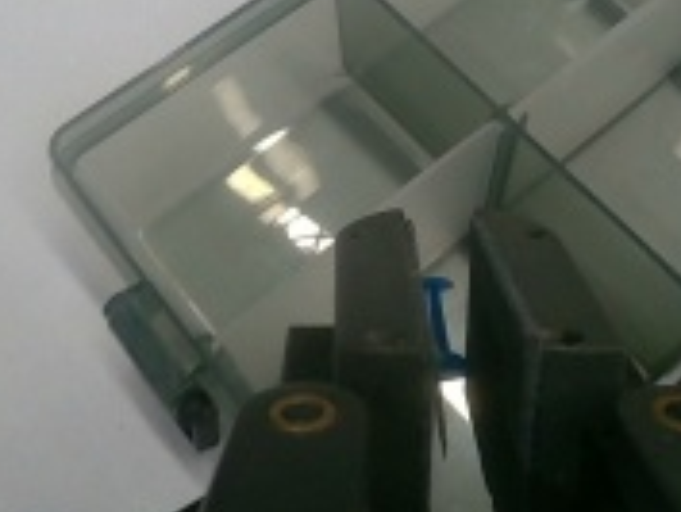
Is the spot at pixel column 259, row 102 located more distant from the camera compared to the spot at pixel column 540, row 409? Return a boolean.

true

Depth to the spot at pixel column 371, row 294, please. (in centimeters) Leave out the unit.

8.7

How much distance separates the camera from the spot at pixel column 78, row 317? (in centimeters) Leave out the unit.

17.6

